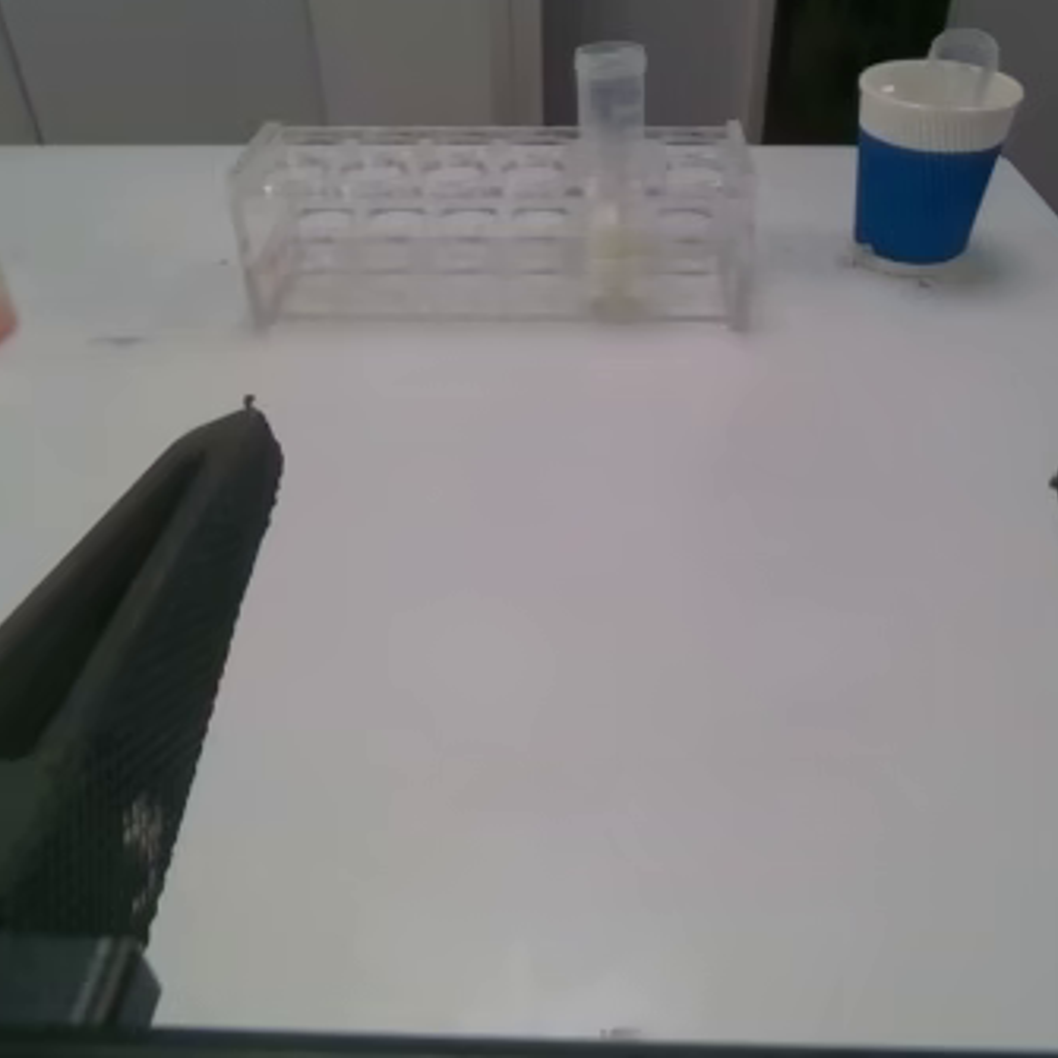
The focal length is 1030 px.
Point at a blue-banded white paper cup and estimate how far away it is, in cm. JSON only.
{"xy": [939, 105], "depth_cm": 50.1}
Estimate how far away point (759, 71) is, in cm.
119.9
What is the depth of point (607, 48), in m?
0.47
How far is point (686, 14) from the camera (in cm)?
119.1
